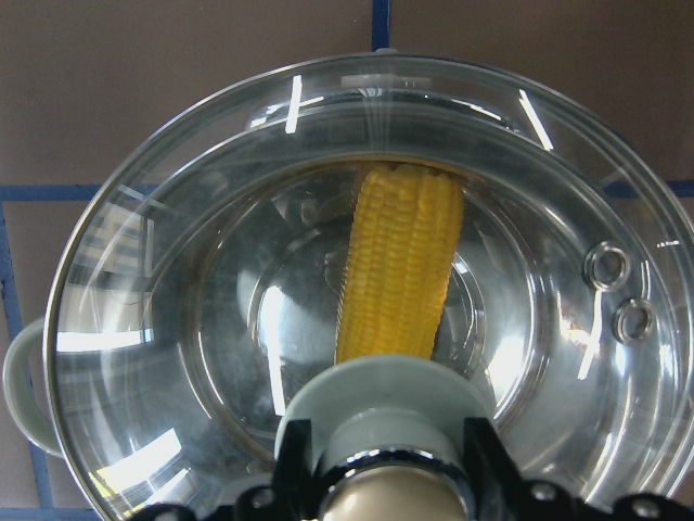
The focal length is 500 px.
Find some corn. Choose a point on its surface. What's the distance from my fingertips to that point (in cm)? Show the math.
Where the fingertips would meet: pixel (387, 445), depth ≈ 16.0 cm
Corn: pixel (408, 214), depth ≈ 21.7 cm
Ahead = object depth - fingertip depth = 21.7 - 16.0 = 5.7 cm
Right of the fingertips ≈ 1.3 cm
Down from the fingertips ≈ -7.9 cm
Total distance = √(ahead² + right² + down²) = √(5.7² + 1.3² + (-7.9)²) = 9.8 cm
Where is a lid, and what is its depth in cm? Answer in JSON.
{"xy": [196, 295], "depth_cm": 24.4}
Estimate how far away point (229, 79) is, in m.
0.295
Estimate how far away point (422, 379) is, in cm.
15.8
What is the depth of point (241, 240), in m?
0.250
